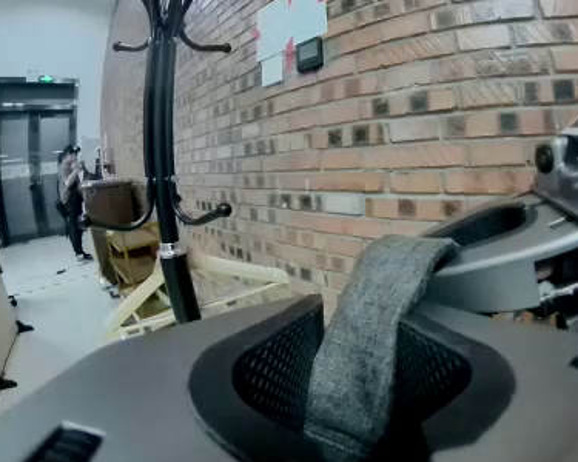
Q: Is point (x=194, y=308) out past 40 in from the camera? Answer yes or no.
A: no
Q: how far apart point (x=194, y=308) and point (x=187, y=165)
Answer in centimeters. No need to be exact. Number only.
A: 94
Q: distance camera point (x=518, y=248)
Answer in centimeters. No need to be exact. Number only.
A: 7
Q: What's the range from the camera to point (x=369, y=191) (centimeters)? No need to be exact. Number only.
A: 53
